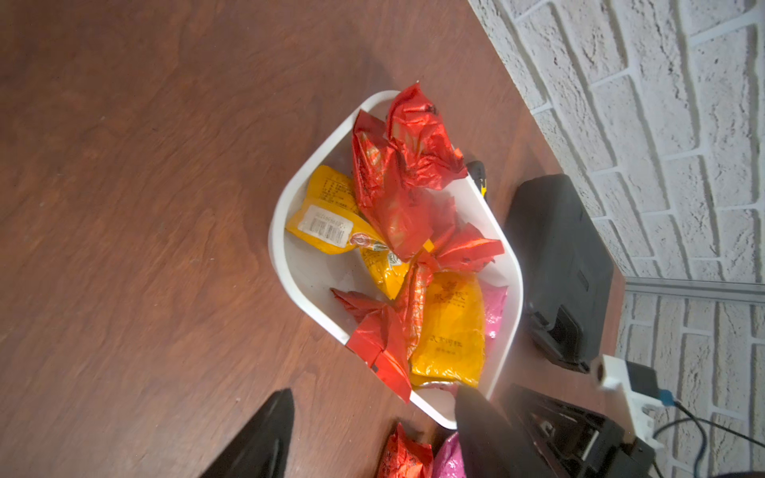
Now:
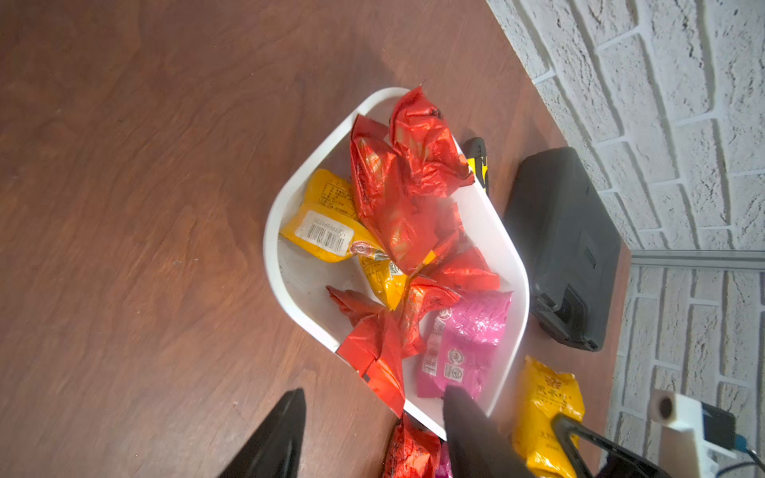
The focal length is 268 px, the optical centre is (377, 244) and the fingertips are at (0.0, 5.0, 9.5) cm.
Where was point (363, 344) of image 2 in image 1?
[369, 337]
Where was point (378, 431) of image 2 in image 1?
[372, 439]
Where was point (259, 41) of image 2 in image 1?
[283, 65]
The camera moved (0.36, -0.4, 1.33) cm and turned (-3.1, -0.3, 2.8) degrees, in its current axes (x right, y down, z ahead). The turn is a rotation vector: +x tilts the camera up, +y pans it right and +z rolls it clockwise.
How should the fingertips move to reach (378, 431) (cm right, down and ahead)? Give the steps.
In image 1: (372, 439)
Lens distortion: small, but non-square pixels can throw off triangulation
Depth ~ 25.2 cm
Right of the camera ~ 0.1 cm
Down from the camera ~ 16.5 cm
Offset = (right, down, depth) - fingertips = (0.1, 16.5, 25.2) - (0.0, 5.0, 9.5) = (0.1, 11.5, 15.7) cm
Between the fingers? no
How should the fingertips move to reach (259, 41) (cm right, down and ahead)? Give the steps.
In image 1: (283, 65)
Lens distortion: small
Corrected for the turn = (283, 65) rotated by (3.1, 0.3, -2.8) degrees = (272, 49)
Parallax in x = 272 - 259 = 13 px
Pixels from centre = 272 - 377 = -105 px
Depth = (focal length * move right - pixels from centre * move ahead) / parallax = (268 * 0.36 - (-105) * 1.33) / 13 = (96.48 - (-139.65)) / 13 = 236.13 / 13 = 18.2 cm
Right of the camera ~ -8.0 cm
Down from the camera ~ -13.0 cm
Offset = (right, down, depth) - fingertips = (-8.0, -13.0, 18.2) - (0.0, 5.0, 9.5) = (-8.0, -18.0, 8.7) cm
Between the fingers? no
